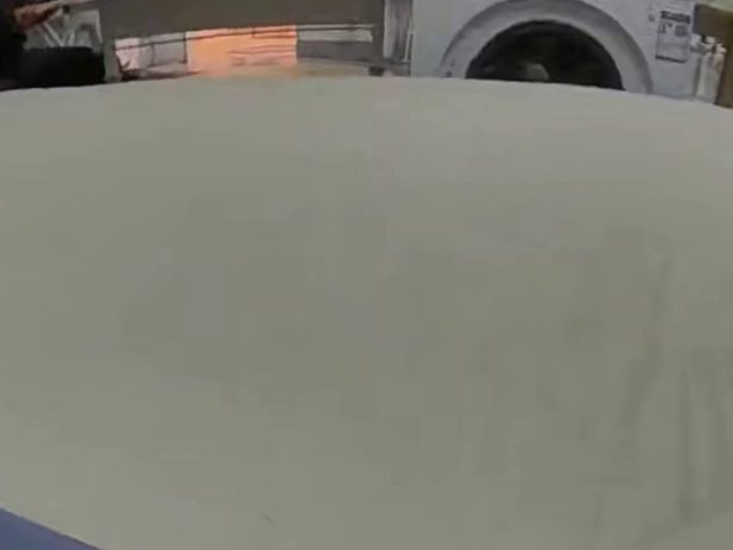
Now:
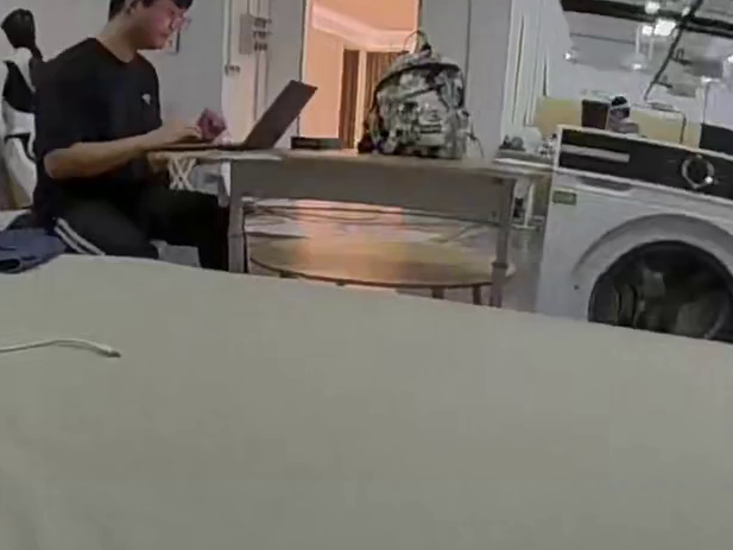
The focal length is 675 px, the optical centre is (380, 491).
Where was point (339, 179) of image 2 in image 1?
[206, 5]
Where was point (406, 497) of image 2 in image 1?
[215, 163]
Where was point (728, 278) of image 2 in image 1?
[604, 55]
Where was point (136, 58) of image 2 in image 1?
out of view
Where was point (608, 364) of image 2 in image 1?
[449, 92]
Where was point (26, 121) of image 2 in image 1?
out of view
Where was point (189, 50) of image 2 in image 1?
out of view
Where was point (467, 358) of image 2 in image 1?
[305, 96]
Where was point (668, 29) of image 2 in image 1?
out of view
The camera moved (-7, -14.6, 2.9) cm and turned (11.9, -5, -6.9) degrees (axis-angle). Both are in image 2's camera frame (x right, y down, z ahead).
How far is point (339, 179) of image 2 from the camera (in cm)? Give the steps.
Match in image 1: (206, 5)
Lens distortion: too large to triangulate
Estimated depth: about 149.8 cm
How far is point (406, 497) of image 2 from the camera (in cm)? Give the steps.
Match in image 1: (215, 163)
Lens distortion: too large to triangulate
Estimated depth: about 43.6 cm
